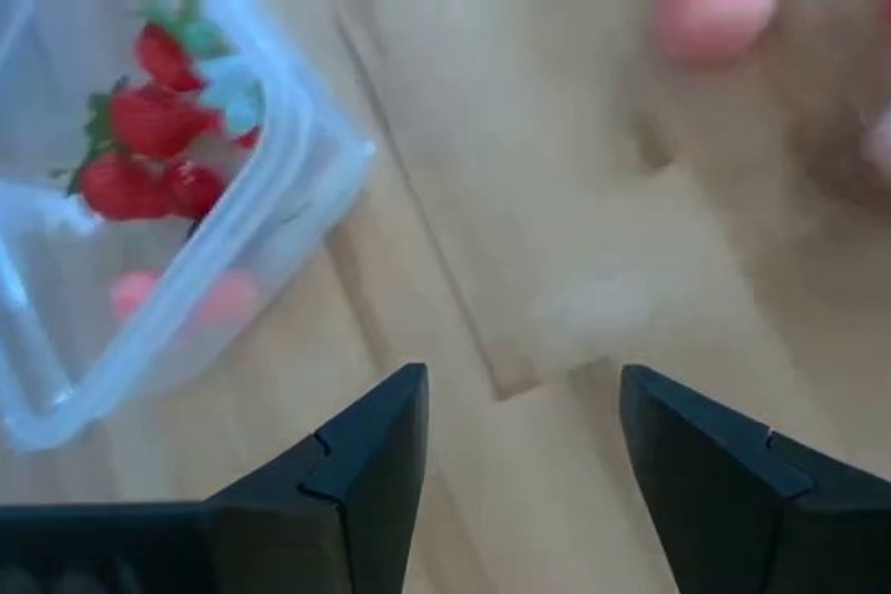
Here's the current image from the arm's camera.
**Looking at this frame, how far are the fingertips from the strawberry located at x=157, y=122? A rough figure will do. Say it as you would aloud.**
Two hundred eight millimetres

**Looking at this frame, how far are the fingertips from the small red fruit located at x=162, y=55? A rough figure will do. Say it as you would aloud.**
Two hundred eleven millimetres

